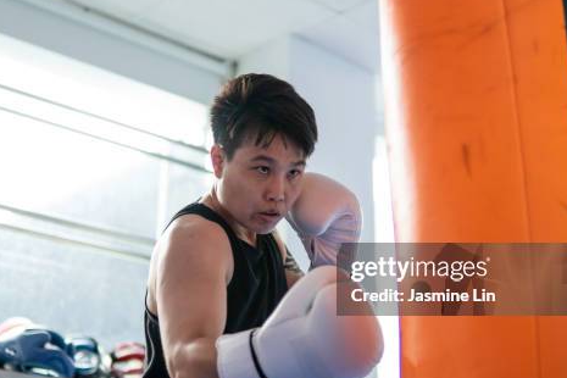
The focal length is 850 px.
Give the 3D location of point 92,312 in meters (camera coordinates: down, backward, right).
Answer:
(0.52, -3.52, -0.80)

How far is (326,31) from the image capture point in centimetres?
396

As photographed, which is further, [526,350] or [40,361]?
[40,361]

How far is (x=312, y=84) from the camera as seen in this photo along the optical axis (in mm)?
4015

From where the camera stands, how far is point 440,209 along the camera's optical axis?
123 centimetres

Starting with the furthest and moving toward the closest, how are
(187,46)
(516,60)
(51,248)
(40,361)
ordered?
(187,46), (51,248), (40,361), (516,60)

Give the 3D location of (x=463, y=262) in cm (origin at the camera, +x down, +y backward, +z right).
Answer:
(10, -118, 25)

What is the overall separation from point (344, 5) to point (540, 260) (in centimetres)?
276

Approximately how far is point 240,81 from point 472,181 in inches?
16.8

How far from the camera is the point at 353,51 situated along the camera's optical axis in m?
4.15

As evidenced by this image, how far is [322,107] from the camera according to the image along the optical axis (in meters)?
4.01

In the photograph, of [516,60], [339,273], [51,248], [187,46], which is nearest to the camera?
[339,273]

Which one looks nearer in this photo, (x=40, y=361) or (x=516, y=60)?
(x=516, y=60)

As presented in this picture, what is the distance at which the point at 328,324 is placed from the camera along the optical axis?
0.90 m

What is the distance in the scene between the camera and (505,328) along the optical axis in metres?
1.13

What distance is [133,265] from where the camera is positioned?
3704mm

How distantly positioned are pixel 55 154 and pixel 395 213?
2.53 metres

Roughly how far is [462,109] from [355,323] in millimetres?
466

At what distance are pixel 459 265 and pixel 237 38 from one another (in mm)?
2995

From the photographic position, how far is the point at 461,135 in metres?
1.24

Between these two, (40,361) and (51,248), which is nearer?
(40,361)

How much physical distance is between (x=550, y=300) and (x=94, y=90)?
3.01 metres

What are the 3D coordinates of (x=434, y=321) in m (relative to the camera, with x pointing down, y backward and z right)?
(0.19, -1.19, 0.21)
